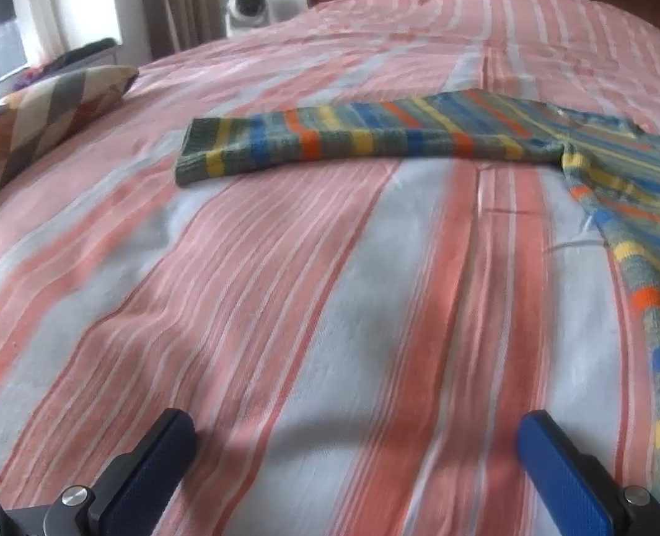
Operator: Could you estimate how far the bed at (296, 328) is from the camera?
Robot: around 0.121m
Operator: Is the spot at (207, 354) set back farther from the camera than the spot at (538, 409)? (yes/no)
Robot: yes
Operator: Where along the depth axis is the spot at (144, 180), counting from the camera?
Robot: around 0.218m
